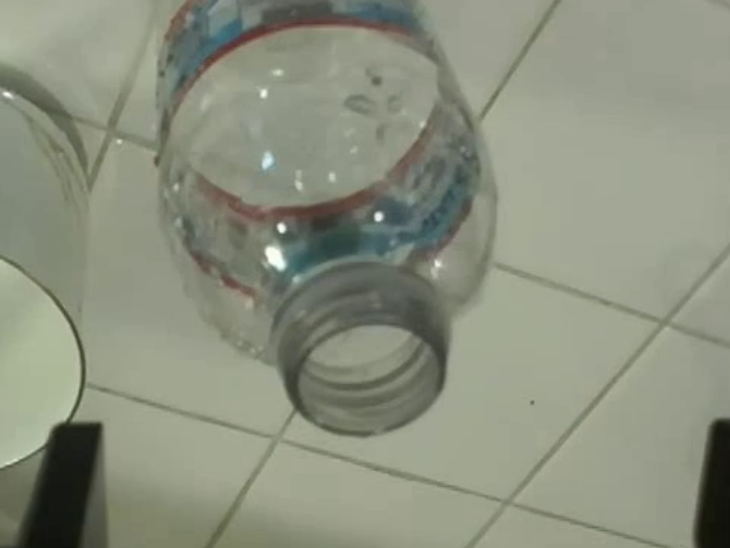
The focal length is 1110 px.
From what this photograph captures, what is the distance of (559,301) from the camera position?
0.43 meters

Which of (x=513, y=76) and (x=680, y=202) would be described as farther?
(x=680, y=202)

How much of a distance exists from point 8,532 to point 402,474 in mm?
172

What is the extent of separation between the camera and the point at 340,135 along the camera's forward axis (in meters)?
0.19

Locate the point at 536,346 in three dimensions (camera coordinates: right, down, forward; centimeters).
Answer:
(6.4, 2.8, 44.2)

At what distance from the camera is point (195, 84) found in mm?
202

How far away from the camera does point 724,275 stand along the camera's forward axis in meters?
0.43

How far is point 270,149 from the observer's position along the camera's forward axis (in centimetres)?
19.2

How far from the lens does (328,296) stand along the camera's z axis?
0.596ft

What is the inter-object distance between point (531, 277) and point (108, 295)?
0.15 meters

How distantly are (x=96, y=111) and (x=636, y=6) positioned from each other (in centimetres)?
17.0

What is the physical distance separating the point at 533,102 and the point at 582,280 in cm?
8.0

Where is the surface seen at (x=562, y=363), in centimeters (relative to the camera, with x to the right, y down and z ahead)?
(7.5, 3.5, 44.9)

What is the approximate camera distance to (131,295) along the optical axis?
402 millimetres

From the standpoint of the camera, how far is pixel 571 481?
494 mm

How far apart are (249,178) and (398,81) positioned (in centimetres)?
3.0

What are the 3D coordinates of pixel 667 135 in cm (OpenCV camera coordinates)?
(9.8, -4.5, 39.0)

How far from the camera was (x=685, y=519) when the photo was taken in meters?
0.52

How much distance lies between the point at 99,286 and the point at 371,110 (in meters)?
0.23
